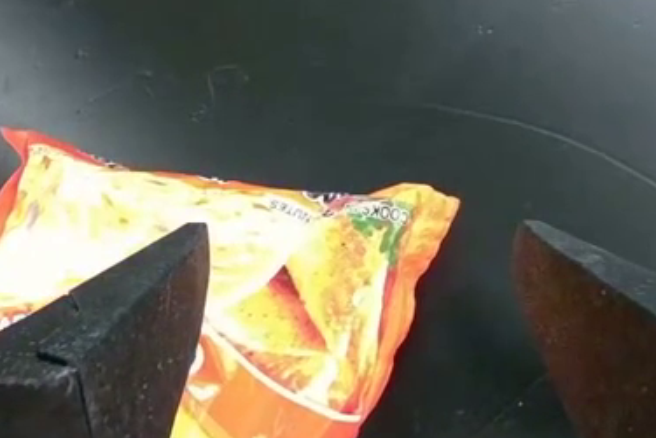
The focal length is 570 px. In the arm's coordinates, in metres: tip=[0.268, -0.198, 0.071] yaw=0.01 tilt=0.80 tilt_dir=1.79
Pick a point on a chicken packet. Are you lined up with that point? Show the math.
Chicken packet: at (319, 256)
Where the gripper would land if it went straight down: (394, 291)
Error right in the image ~ -0.018 m
Error up in the image ~ 0.008 m
Image right, in the arm's axes = (cos(yaw), sin(yaw)) = (cos(0.01), sin(0.01)) = (1.000, 0.010)
Image up, in the arm's axes = (-sin(yaw), cos(yaw)) = (-0.010, 1.000)
Move = error right * image right + error up * image up = -0.018 * (1.000, 0.010) + 0.008 * (-0.010, 1.000) = (-0.018, 0.008) m
Goal = tip + move = (0.268, -0.198) + (-0.018, 0.008) = (0.250, -0.190) m
Length of the move = sqrt((-0.018)**2 + 0.008**2) = 0.01970 m
Lined up (within 0.02 m)? 0.01970 < 0.02, so yes
